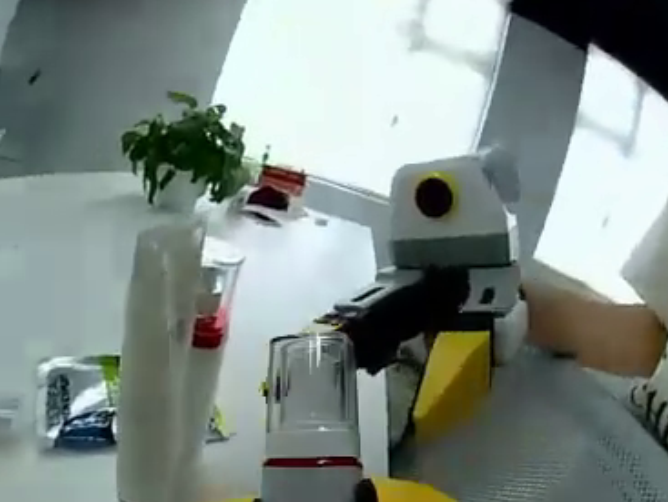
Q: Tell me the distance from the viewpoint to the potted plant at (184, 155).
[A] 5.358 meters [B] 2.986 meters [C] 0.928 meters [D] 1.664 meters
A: [C]
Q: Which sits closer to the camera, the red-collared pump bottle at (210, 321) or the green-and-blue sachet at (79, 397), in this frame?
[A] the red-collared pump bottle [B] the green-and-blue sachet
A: [A]
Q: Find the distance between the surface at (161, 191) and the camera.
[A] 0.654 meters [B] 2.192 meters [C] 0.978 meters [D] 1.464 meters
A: [C]
